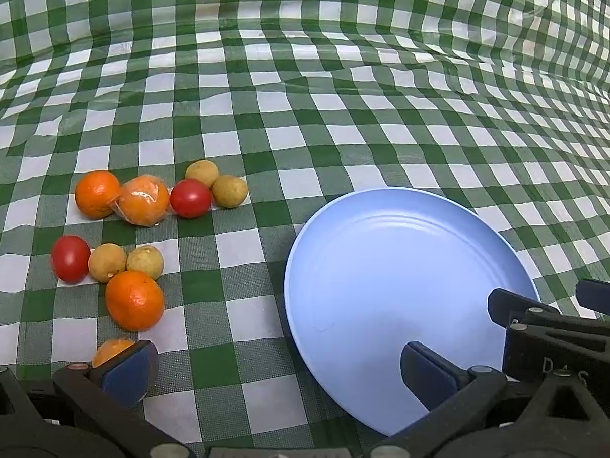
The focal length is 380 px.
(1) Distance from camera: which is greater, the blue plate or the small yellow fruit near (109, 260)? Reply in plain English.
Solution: The blue plate is the farther one.
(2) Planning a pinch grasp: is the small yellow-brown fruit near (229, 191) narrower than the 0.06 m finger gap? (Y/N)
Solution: Y.
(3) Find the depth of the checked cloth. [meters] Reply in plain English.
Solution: 0.439 m, roughly.
